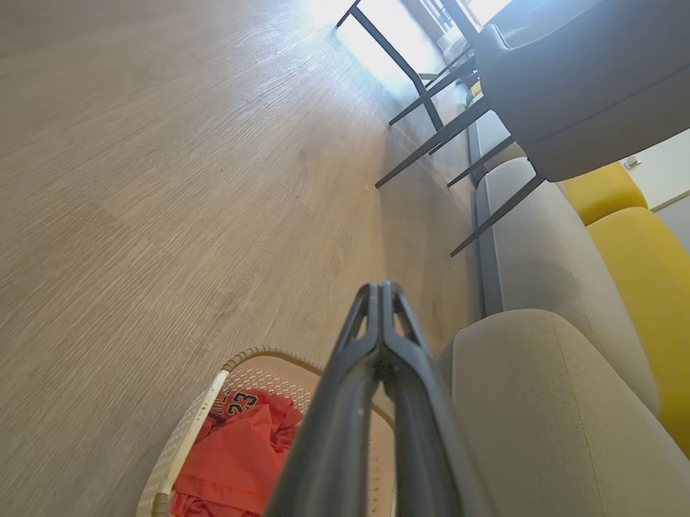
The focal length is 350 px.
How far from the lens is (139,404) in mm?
461

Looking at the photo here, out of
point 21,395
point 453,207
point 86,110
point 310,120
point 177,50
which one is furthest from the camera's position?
point 453,207

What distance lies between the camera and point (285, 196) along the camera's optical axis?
2.713ft

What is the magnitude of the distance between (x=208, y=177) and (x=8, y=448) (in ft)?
1.62

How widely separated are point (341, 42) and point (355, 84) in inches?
12.05

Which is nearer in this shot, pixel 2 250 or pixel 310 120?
pixel 2 250

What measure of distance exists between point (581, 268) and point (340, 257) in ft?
2.59

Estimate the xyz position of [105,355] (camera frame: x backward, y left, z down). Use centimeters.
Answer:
(-46.2, 29.1, 11.9)

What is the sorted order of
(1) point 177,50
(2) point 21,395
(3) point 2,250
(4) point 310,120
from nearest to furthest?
1. (2) point 21,395
2. (3) point 2,250
3. (1) point 177,50
4. (4) point 310,120

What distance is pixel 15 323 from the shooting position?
42.0 centimetres

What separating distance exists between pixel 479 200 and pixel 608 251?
29.03 inches

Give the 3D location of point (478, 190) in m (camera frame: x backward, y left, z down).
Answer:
(-1.722, -0.682, -0.352)

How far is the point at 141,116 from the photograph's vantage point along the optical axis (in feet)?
2.23

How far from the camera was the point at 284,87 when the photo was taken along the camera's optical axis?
105.2cm

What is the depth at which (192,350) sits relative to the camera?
1.753 ft

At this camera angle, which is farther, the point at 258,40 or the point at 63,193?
the point at 258,40

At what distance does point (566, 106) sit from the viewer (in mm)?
824

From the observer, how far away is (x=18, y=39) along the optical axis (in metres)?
0.59

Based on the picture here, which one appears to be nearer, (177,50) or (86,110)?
(86,110)

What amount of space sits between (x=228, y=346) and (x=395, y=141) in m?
1.12

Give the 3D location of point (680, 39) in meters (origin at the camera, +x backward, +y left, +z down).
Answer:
(-0.632, -0.724, -0.477)

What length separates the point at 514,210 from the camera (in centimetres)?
137.3

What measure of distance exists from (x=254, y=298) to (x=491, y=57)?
3.081ft
